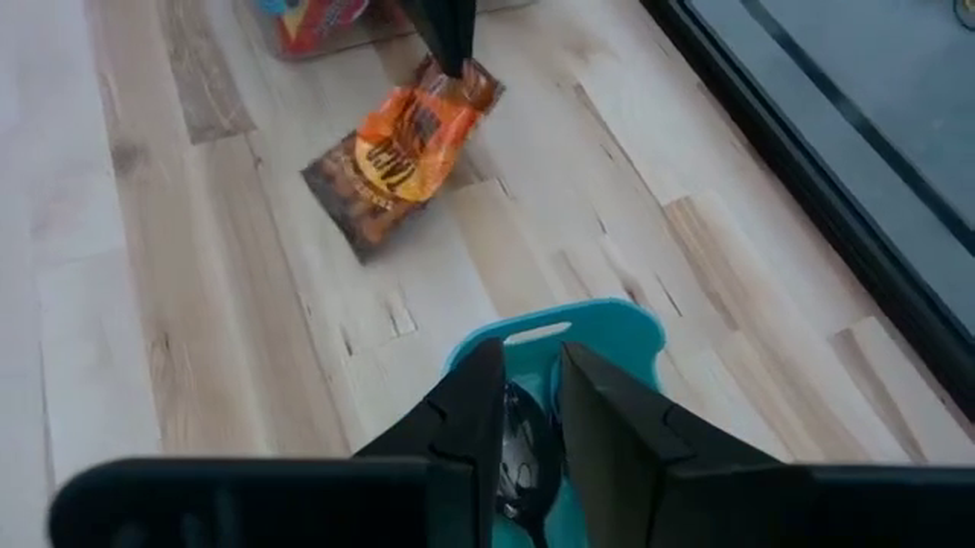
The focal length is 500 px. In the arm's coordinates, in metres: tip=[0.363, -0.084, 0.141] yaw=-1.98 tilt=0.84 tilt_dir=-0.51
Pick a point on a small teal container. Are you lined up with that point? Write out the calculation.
Small teal container: at (607, 324)
Where the gripper would land if lowered vertically: (475, 456)
Error right in the picture ≈ 0.056 m
Error up in the picture ≈ 0.052 m
Picture right, in the arm's axes = (cos(yaw), sin(yaw)) = (cos(-1.98), sin(-1.98)) = (-0.398, -0.917)
Picture up, in the arm's axes = (-sin(yaw), cos(yaw)) = (0.917, -0.398)
Move = error right × picture right + error up × picture up = 0.056 × (-0.398, -0.917) + 0.052 × (0.917, -0.398) = (0.025, -0.072) m
Goal = tip + move = (0.363, -0.084) + (0.025, -0.072) = (0.388, -0.156) m
Distance to move = √(0.025² + (-0.072)²) = 0.076 m
Lined up (within 0.02 m)? 0.076 ≥ 0.02, so no
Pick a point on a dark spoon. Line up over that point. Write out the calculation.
Dark spoon: at (529, 480)
Where the gripper would land if lowered vertically: (475, 456)
Error right in the picture ≈ 0.024 m
Error up in the picture ≈ -0.013 m
Picture right, in the arm's axes = (cos(yaw), sin(yaw)) = (cos(-1.98), sin(-1.98)) = (-0.398, -0.917)
Picture up, in the arm's axes = (-sin(yaw), cos(yaw)) = (0.917, -0.398)
Move = error right × picture right + error up × picture up = 0.024 × (-0.398, -0.917) + (-0.013) × (0.917, -0.398) = (-0.021, -0.017) m
Goal = tip + move = (0.363, -0.084) + (-0.021, -0.017) = (0.342, -0.101) m
Distance to move = √((-0.021)² + (-0.017)²) = 0.027 m
Lined up to begin with (within 0.02 m)? 0.027 ≥ 0.02, so no
